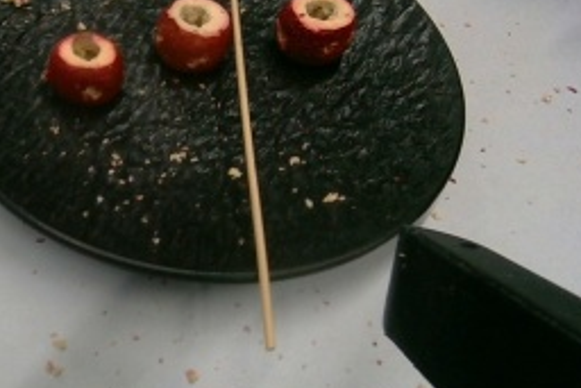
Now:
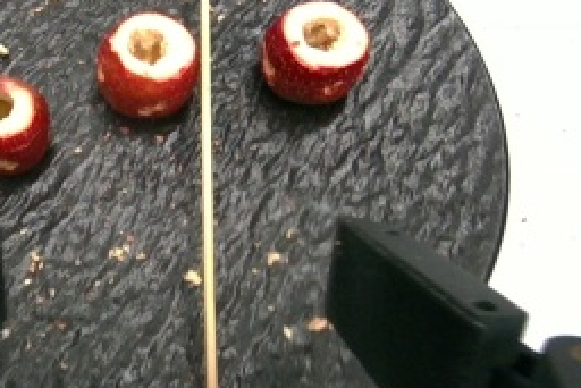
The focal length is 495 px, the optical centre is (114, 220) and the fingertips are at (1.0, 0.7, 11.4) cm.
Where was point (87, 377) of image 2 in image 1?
[162, 227]
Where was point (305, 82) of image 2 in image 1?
[309, 42]
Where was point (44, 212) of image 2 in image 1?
[120, 130]
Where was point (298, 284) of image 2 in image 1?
[315, 177]
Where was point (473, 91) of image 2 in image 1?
[434, 51]
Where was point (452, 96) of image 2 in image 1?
[420, 56]
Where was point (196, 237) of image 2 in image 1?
[233, 149]
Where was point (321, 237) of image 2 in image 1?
[328, 148]
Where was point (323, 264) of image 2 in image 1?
[332, 164]
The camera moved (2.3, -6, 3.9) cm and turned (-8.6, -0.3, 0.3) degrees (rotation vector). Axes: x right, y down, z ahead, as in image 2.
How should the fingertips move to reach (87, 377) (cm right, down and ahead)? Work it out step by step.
Same point in image 1: (162, 227)
Lens distortion: small
Corrected for the turn = (162, 227) rotated by (8.6, 0.3, -0.3) degrees = (165, 152)
Shift in y = 152 - 377 = -225 px
Pixels from centre = 152 - 220 = -68 px
Depth = (focal length · move down - pixels from centre · move ahead) / shift = (495 · (-6) - (-68) · 3.9) / (-225) = (-2970 - (-265.2)) / (-225) = -2704.8 / (-225) = 12.0 cm
Right of the camera = (x - centre x) · depth / focal length = (87 - 114) · 12.0 / 495 = -0.7 cm
Down from the camera = (y - centre y) · depth / focal length = (377 - 220) · 12.0 / 495 = 3.8 cm
From the fingertips = (right, down, depth) - fingertips = (-0.7, 3.8, 12.0) - (1.0, 0.7, 11.4) = (-1.7, 3.1, 0.6) cm
Is that point where the fingertips would close? no
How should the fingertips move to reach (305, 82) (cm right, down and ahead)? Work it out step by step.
Same point in image 1: (309, 42)
Lens distortion: small
Corrected for the turn = (309, 42) rotated by (8.6, 0.3, -0.3) degrees = (325, -49)
Shift in y = -49 - 82 = -131 px
Pixels from centre = -49 - 220 = -269 px
Depth = (focal length · move down - pixels from centre · move ahead) / shift = (495 · (-6) - (-269) · 3.9) / (-131) = (-2970 - (-1049.1)) / (-131) = -1920.9 / (-131) = 14.7 cm
Right of the camera = (x - centre x) · depth / focal length = (305 - 114) · 14.7 / 495 = 5.7 cm
Down from the camera = (y - centre y) · depth / focal length = (82 - 220) · 14.7 / 495 = -4.1 cm
From the fingertips = (right, down, depth) - fingertips = (5.7, -4.1, 14.7) - (1.0, 0.7, 11.4) = (4.7, -4.8, 3.3) cm
Is that point where the fingertips would close? no
